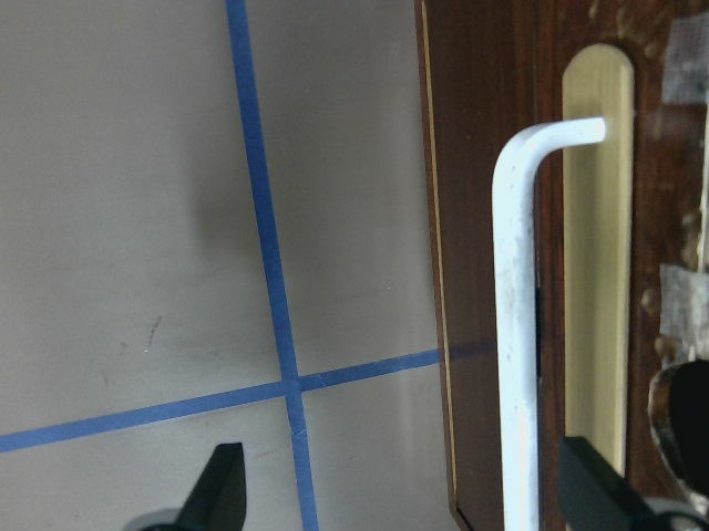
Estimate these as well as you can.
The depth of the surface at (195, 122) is 273 millimeters.
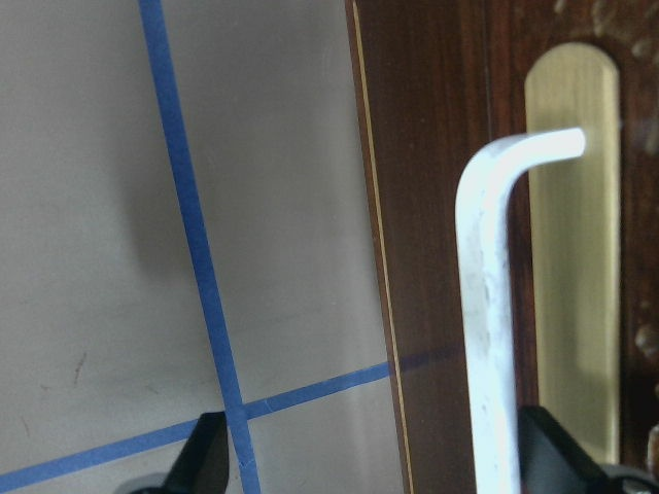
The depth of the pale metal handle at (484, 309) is 126 millimeters.
